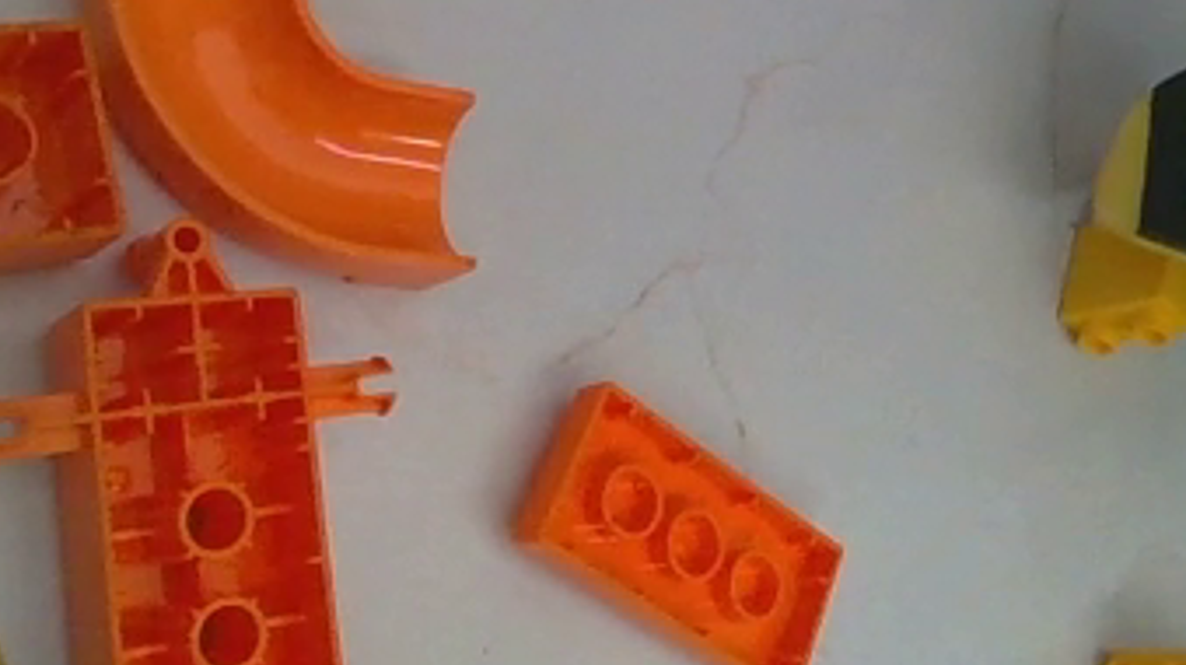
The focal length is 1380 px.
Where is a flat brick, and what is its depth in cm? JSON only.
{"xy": [680, 540], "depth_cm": 25.6}
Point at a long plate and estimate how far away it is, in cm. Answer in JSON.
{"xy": [222, 645], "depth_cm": 18.9}
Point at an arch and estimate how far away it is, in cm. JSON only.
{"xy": [271, 68], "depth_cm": 22.2}
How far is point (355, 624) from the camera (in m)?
0.221
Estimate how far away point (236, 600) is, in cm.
18.9
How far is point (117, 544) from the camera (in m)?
0.184
